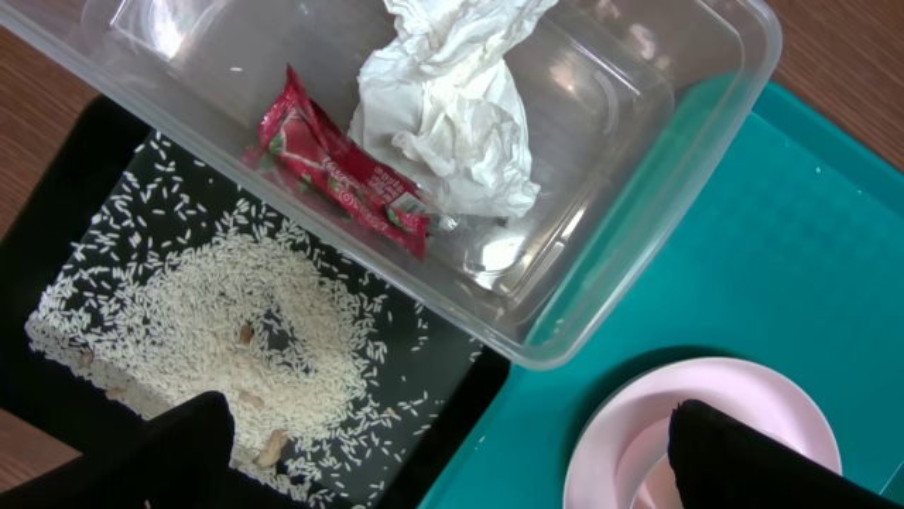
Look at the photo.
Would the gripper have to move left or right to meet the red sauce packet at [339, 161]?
left
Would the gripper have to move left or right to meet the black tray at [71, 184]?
left
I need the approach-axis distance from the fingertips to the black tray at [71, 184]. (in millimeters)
around 175 mm
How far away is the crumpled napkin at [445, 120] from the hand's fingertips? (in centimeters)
around 19.1 cm
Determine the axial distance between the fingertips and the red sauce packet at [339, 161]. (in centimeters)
around 17.9 cm
